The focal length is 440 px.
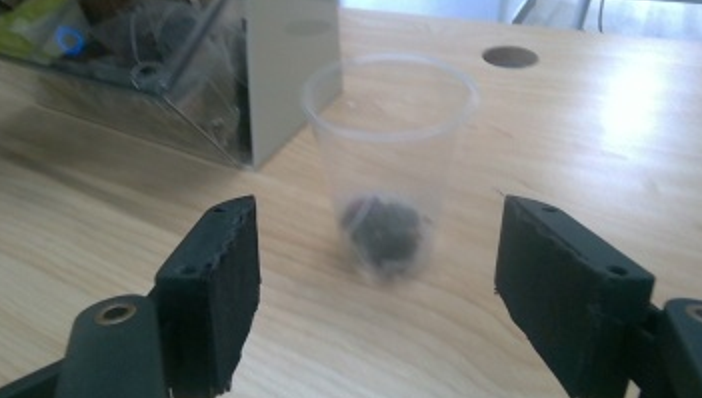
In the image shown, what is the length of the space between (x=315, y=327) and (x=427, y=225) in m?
0.07

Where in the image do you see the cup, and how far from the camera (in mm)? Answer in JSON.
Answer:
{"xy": [389, 151], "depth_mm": 154}

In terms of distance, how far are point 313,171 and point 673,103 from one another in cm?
27.5

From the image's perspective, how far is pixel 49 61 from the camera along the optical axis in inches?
11.52

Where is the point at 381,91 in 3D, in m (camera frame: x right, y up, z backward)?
(0.014, 0.052, -0.208)

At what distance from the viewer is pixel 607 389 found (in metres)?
0.07

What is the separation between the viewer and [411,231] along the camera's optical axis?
0.19m

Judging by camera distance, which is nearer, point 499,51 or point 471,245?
point 471,245

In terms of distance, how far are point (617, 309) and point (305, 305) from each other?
161 millimetres

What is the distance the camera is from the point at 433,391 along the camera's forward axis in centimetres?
17.8

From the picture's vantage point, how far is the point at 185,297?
67 mm

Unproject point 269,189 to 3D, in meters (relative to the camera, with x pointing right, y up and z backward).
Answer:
(-0.053, 0.006, -0.281)

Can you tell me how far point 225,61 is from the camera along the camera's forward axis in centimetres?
25.2

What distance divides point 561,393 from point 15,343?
247 mm

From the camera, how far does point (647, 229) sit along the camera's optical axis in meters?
0.24

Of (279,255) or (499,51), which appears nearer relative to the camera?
(279,255)

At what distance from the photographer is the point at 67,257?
0.24 meters

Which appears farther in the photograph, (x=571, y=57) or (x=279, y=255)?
(x=571, y=57)
